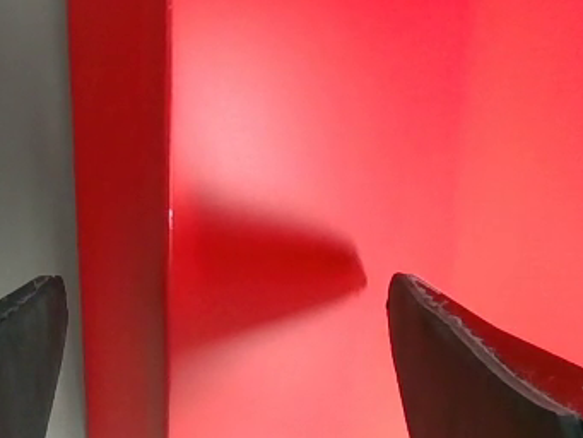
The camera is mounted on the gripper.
viewer distance to point 306,194: 13.8cm
viewer distance to point 318,94: 13.3cm
viewer distance to point 117,199: 15.0cm
viewer distance to point 89,336: 19.0cm
viewer distance to point 440,214: 16.2cm
viewer distance to point 36,286: 13.1cm
depth at point 303,209: 13.9cm
estimated 3D distance, point 440,214 to point 303,209: 4.0cm
